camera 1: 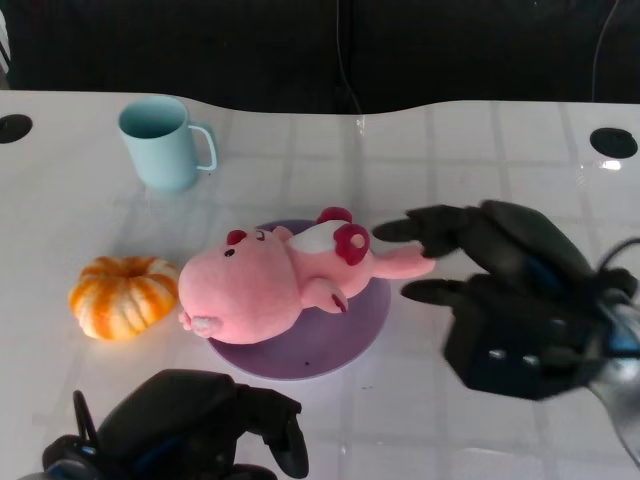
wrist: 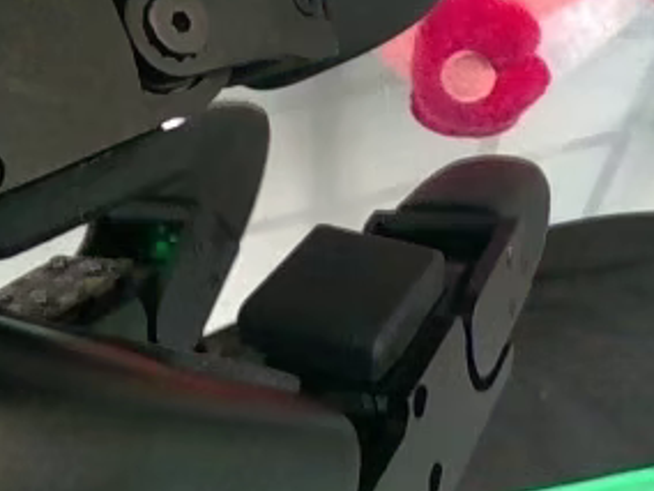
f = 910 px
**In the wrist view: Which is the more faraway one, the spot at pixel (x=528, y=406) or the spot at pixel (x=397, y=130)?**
the spot at pixel (x=528, y=406)

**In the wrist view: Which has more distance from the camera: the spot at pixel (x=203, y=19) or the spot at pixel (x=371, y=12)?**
the spot at pixel (x=371, y=12)

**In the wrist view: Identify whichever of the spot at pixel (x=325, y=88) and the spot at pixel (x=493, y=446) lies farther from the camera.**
the spot at pixel (x=493, y=446)

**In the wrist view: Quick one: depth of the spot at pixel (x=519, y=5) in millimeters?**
208 mm

